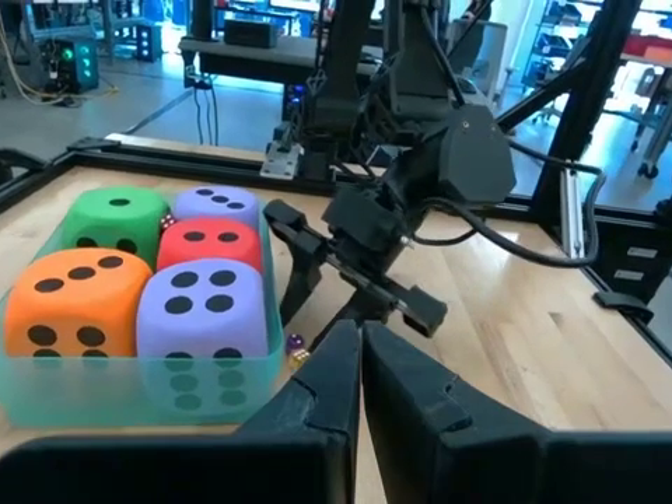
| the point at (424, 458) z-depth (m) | 0.06 |
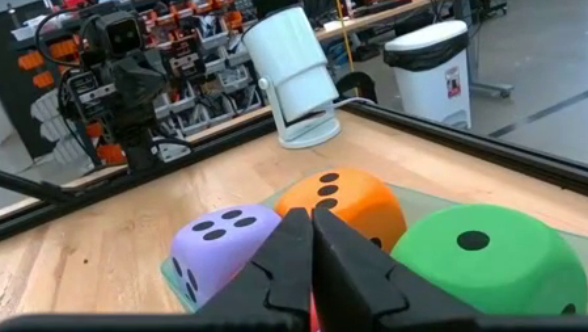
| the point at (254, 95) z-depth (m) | 2.41 |
